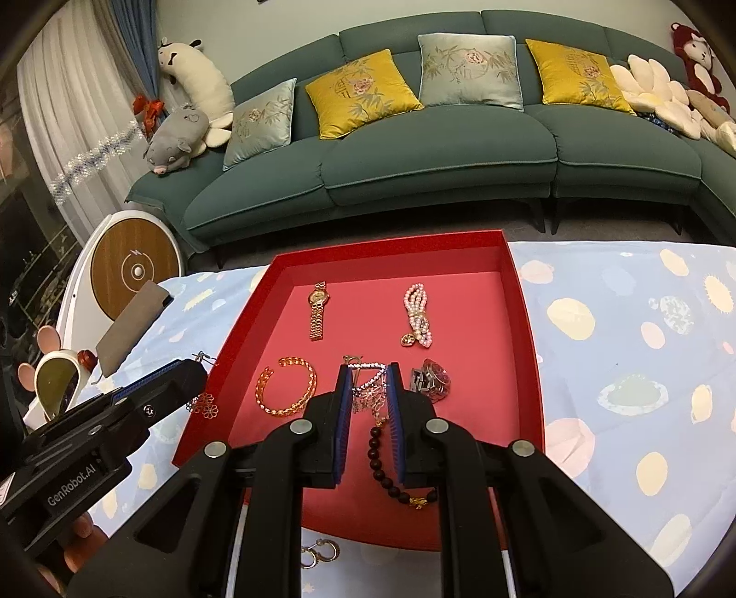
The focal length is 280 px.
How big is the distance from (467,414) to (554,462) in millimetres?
74

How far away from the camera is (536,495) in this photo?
4.7 centimetres

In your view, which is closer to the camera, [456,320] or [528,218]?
[456,320]

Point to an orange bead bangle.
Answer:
(288, 387)

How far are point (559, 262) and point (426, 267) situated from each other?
0.143 metres

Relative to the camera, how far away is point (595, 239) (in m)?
0.733

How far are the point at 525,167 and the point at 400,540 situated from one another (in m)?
0.816

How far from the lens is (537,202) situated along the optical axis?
78.0 centimetres

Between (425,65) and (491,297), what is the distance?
114.8 centimetres

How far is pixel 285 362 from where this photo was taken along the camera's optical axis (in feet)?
0.829

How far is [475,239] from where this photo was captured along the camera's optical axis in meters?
0.241

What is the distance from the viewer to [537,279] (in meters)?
0.238

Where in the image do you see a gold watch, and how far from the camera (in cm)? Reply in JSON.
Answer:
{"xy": [318, 313], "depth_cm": 28.3}

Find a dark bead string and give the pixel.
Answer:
[391,474]

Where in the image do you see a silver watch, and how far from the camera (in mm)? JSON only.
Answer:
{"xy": [433, 380], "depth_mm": 184}

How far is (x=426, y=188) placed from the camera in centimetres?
74.3

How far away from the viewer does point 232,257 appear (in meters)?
1.344

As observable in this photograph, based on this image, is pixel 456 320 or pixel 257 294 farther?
pixel 257 294

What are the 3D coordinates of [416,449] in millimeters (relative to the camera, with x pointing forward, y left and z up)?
(72, -14, -43)

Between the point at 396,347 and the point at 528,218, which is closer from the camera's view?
the point at 396,347

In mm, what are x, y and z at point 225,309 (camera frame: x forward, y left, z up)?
(344, 191, -14)
